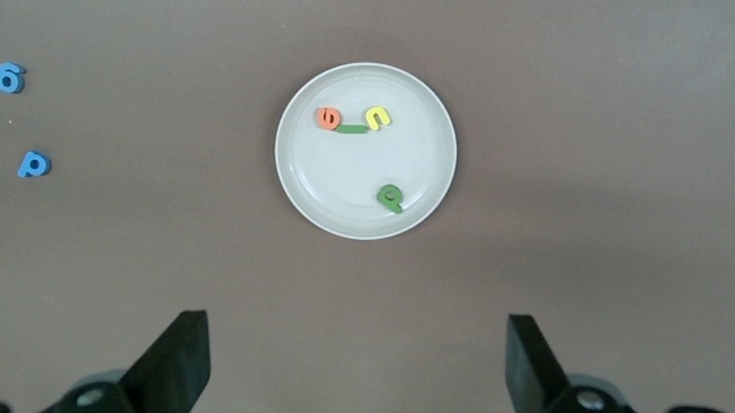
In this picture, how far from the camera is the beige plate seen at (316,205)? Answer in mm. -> 586mm
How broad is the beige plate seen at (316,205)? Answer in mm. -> 201mm
